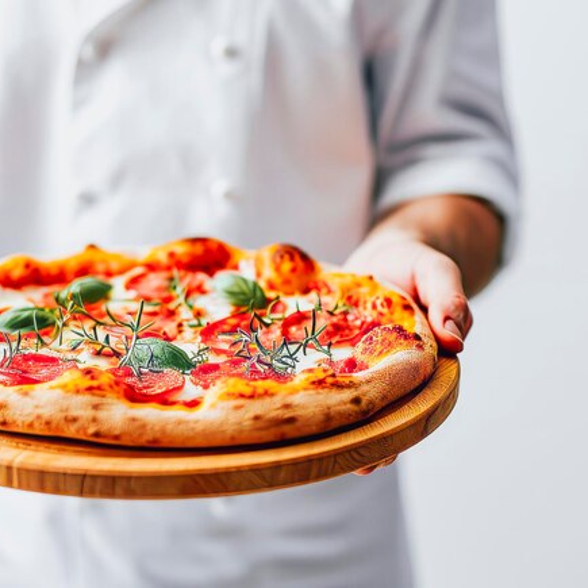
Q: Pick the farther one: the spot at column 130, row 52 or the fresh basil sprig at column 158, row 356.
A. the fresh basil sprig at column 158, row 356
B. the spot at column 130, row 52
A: B
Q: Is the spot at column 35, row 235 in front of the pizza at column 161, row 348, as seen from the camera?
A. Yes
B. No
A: B
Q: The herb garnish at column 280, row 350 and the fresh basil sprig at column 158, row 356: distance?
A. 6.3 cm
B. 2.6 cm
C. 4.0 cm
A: A
